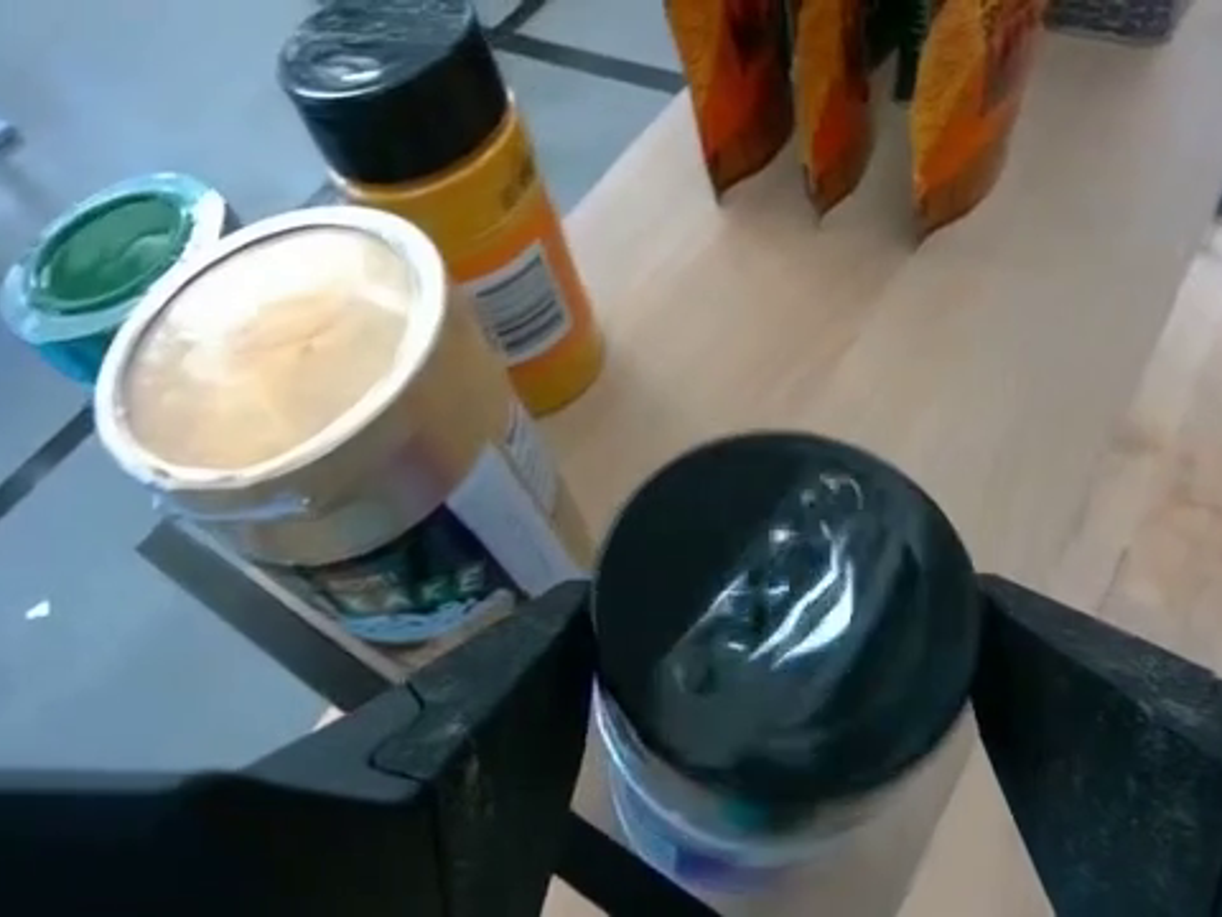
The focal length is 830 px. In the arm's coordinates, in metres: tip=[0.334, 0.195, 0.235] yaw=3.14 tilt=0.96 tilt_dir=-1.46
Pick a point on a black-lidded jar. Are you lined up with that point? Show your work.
Black-lidded jar: pixel (782, 632)
Going straight down, the gripper lands at: (768, 609)
Error right in the image: about 0.003 m
Error up in the image: about -0.011 m
Image right, in the arm's axes = (cos(yaw), sin(yaw)) = (cos(3.14), sin(3.14)) = (-1.000, 0.002)
Image up, in the arm's axes = (-sin(yaw), cos(yaw)) = (-0.002, -1.000)
Move = error right * image right + error up * image up = 0.003 * (-1.000, 0.002) + (-0.011) * (-0.002, -1.000) = (-0.003, 0.011) m
Target = tip + move = (0.334, 0.195) + (-0.003, 0.011) = (0.331, 0.206) m
Length of the move = sqrt((-0.003)^2 + 0.011^2) = 0.011 m
Lined up (within 0.02 m)? 0.011 < 0.02, so yes
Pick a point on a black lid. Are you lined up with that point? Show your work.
Black lid: pixel (400, 95)
Going straight down, the gripper lands at: (768, 609)
Error right in the image: about -0.067 m
Error up in the image: about 0.110 m
Image right, in the arm's axes = (cos(yaw), sin(yaw)) = (cos(3.14), sin(3.14)) = (-1.000, 0.002)
Image up, in the arm's axes = (-sin(yaw), cos(yaw)) = (-0.002, -1.000)
Move = error right * image right + error up * image up = -0.067 * (-1.000, 0.002) + 0.110 * (-0.002, -1.000) = (0.067, -0.110) m
Target = tip + move = (0.334, 0.195) + (0.067, -0.110) = (0.401, 0.085) m
Length of the move = sqrt(0.067^2 + (-0.110)^2) = 0.129 m
Lined up (within 0.02 m)? 0.129 >= 0.02, so no
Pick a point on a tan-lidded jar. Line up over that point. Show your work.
Tan-lidded jar: pixel (291, 345)
Going straight down, the gripper lands at: (768, 609)
Error right in the image: about -0.072 m
Error up in the image: about 0.043 m
Image right, in the arm's axes = (cos(yaw), sin(yaw)) = (cos(3.14), sin(3.14)) = (-1.000, 0.002)
Image up, in the arm's axes = (-sin(yaw), cos(yaw)) = (-0.002, -1.000)
Move = error right * image right + error up * image up = -0.072 * (-1.000, 0.002) + 0.043 * (-0.002, -1.000) = (0.072, -0.043) m
Target = tip + move = (0.334, 0.195) + (0.072, -0.043) = (0.406, 0.152) m
Length of the move = sqrt(0.072^2 + (-0.043)^2) = 0.084 m
Lined up already (within 0.02 m)? 0.084 >= 0.02, so no
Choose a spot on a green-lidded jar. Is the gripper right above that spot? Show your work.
Green-lidded jar: pixel (115, 248)
Going straight down, the gripper lands at: (768, 609)
Error right in the image: about -0.120 m
Error up in the image: about 0.077 m
Image right, in the arm's axes = (cos(yaw), sin(yaw)) = (cos(3.14), sin(3.14)) = (-1.000, 0.002)
Image up, in the arm's axes = (-sin(yaw), cos(yaw)) = (-0.002, -1.000)
Move = error right * image right + error up * image up = -0.120 * (-1.000, 0.002) + 0.077 * (-0.002, -1.000) = (0.120, -0.077) m
Target = tip + move = (0.334, 0.195) + (0.120, -0.077) = (0.454, 0.118) m
Length of the move = sqrt(0.120^2 + (-0.077)^2) = 0.143 m
Lined up (within 0.02 m)? 0.143 >= 0.02, so no
